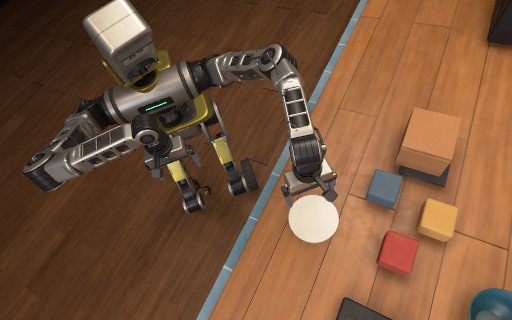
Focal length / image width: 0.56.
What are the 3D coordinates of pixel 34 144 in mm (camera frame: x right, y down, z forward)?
(-1908, -134, 2523)

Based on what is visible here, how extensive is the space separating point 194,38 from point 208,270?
2.19 m

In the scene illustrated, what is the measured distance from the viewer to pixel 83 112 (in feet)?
3.03

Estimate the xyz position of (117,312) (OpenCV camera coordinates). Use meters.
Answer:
(-0.799, 0.880, 1.690)

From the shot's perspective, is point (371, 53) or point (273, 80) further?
point (371, 53)

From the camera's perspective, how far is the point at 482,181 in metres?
0.86

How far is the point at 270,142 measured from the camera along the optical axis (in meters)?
2.09

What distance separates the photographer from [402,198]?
88.2 cm

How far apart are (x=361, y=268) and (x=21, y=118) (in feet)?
10.54

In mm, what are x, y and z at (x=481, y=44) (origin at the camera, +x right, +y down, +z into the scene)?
(861, -441, 1119)

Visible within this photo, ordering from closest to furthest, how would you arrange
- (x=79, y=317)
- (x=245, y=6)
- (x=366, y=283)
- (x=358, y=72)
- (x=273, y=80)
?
(x=273, y=80) → (x=366, y=283) → (x=358, y=72) → (x=79, y=317) → (x=245, y=6)

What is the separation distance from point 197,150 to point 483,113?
1.69 m

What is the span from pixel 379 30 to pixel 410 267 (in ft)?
3.24

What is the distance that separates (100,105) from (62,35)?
3181 mm

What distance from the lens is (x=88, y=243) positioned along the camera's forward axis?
194.8 centimetres

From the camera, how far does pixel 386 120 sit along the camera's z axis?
3.372 feet

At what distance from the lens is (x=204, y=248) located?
1.79 m

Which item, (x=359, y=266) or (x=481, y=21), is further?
(x=481, y=21)

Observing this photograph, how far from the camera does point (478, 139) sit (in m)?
0.93

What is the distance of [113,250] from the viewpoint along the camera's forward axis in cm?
189.0

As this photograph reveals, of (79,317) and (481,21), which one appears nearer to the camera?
(481,21)

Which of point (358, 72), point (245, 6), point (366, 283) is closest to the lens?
point (366, 283)

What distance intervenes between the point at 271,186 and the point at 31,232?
1.99 metres
